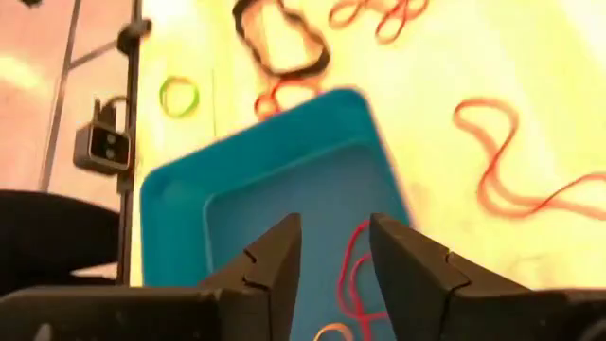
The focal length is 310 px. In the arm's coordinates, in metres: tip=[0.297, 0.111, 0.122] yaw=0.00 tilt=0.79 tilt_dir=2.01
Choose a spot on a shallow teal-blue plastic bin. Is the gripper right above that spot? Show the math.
Shallow teal-blue plastic bin: at (304, 165)
Where the gripper would land: (389, 252)
Error right in the image ≈ -0.064 m
Error up in the image ≈ 0.075 m
Image right, in the arm's axes = (cos(yaw), sin(yaw)) = (cos(0.00), sin(0.00)) = (1.000, 0.000)
Image up, in the arm's axes = (-sin(yaw), cos(yaw)) = (0.000, 1.000)
Move = error right × image right + error up × image up = -0.064 × (1.000, 0.000) + 0.075 × (0.000, 1.000) = (-0.064, 0.075) m
Goal = tip + move = (0.297, 0.111) + (-0.064, 0.075) = (0.233, 0.186) m
Length of the move = √((-0.064)² + 0.075²) = 0.099 m
Lined up (within 0.02 m)? 0.099 ≥ 0.02, so no
